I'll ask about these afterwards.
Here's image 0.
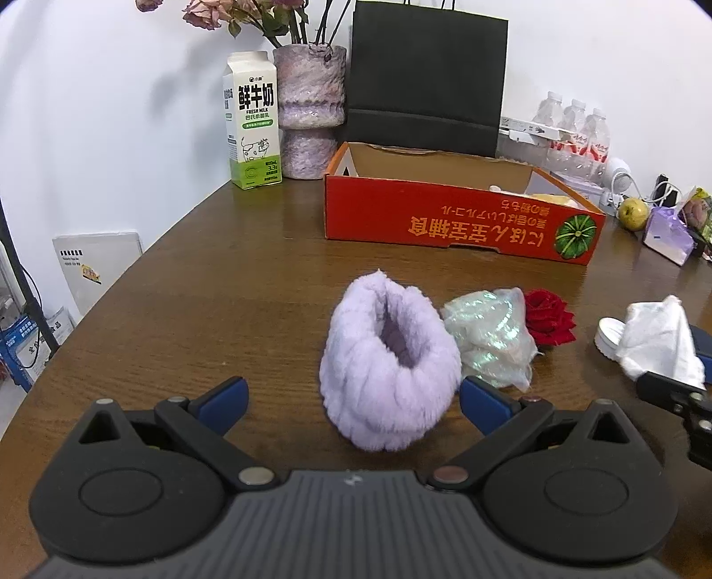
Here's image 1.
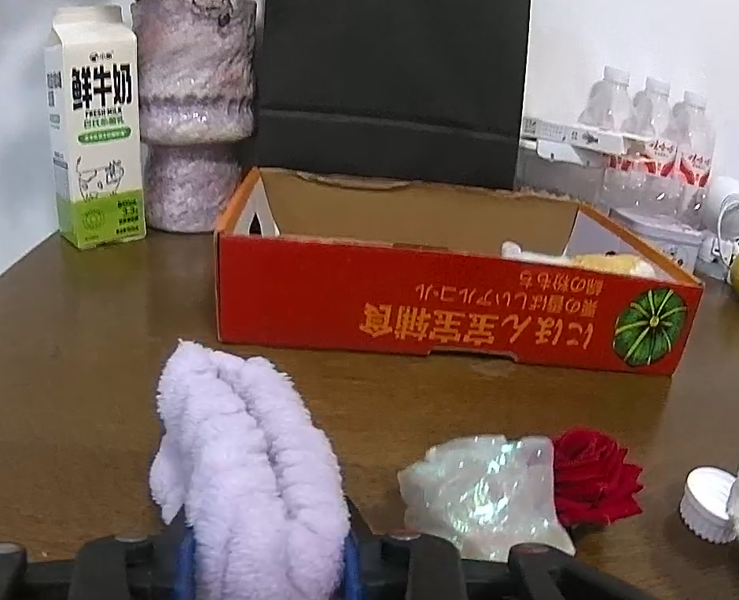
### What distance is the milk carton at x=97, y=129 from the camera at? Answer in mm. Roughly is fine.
479 mm

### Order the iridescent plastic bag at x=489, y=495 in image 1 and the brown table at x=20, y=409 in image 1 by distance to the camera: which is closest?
the iridescent plastic bag

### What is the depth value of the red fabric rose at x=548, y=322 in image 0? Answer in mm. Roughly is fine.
202 mm

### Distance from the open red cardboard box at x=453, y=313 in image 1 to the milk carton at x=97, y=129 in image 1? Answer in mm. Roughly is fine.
358 mm

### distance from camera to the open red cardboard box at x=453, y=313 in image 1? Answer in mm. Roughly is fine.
358 mm

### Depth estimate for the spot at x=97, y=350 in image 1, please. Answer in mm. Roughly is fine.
333 mm

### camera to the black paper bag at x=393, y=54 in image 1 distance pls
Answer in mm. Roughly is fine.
527 mm

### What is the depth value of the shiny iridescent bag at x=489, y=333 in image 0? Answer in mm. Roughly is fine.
156 mm

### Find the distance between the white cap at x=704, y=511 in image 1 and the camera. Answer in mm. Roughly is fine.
233 mm

